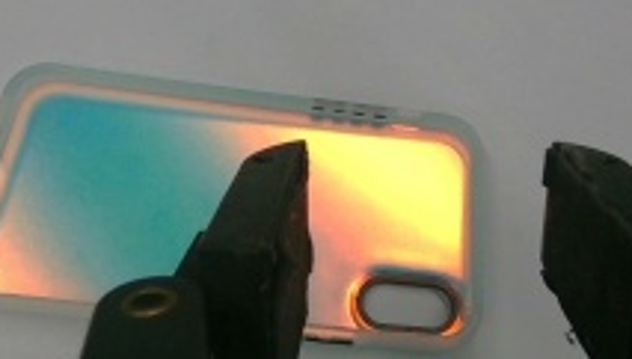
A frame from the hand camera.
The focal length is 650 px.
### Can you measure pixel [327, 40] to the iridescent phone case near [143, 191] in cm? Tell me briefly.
Measured point to point, pixel [327, 40] and the iridescent phone case near [143, 191] are 7.9cm apart.

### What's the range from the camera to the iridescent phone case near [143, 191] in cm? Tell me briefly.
The iridescent phone case near [143, 191] appears at a camera distance of 19.7cm.

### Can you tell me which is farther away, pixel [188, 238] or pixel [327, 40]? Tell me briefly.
Depth comparison of pixel [188, 238] and pixel [327, 40]: the farther is pixel [327, 40].

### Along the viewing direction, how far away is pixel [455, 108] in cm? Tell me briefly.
The distance between the lens and pixel [455, 108] is 21.4cm.

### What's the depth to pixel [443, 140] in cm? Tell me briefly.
Relative to the camera, pixel [443, 140] sits at a depth of 20.8cm.

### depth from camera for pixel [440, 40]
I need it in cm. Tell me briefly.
The estimated depth of pixel [440, 40] from the camera is 22.4cm.

